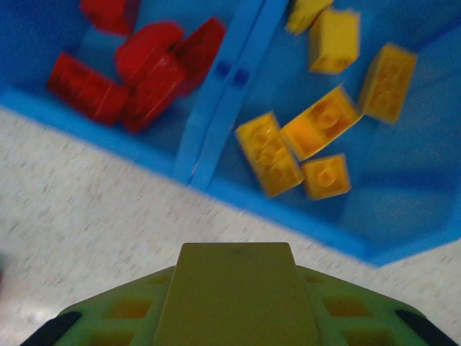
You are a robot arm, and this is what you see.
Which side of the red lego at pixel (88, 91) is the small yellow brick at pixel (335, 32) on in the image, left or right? right
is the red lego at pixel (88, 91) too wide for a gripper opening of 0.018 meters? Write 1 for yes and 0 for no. 1
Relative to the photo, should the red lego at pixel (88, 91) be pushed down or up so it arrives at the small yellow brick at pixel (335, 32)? up
